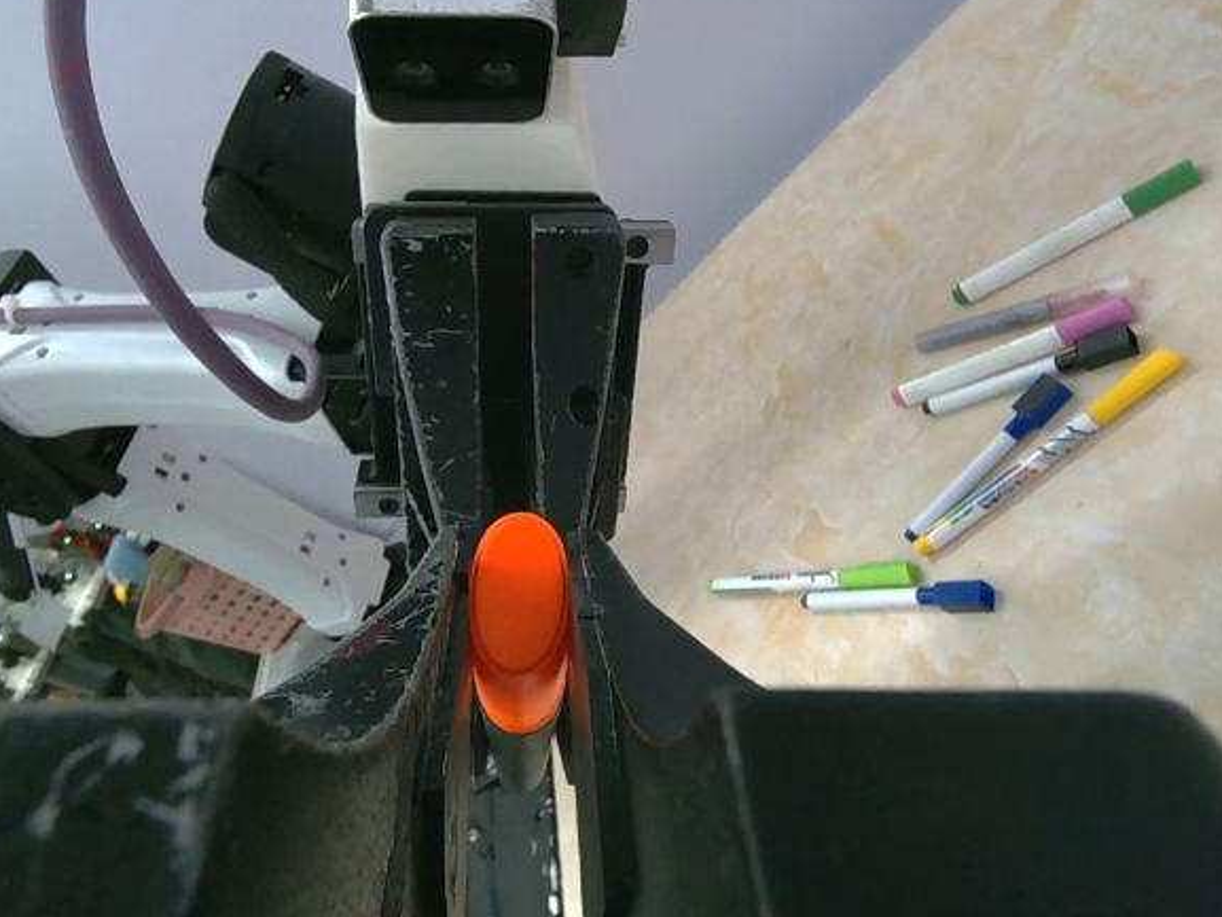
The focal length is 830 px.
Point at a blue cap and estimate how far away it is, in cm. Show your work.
Pixel: (951, 596)
Edges: (918, 597), (996, 597)
Apparent size = 996 − 918 = 78 px
Real size ≈ 3.4 cm
Depth = focal length × real size / apparent size = 830 × 3.4 / 78 = 36.2 cm
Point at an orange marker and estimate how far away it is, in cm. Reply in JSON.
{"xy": [519, 574], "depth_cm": 12.1}
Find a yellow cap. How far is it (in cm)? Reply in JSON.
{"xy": [1159, 367], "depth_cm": 35.8}
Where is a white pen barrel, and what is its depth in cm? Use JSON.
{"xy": [1013, 380], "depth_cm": 41.4}
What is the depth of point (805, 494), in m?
0.50
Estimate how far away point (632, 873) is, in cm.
6.4
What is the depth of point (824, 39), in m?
0.68
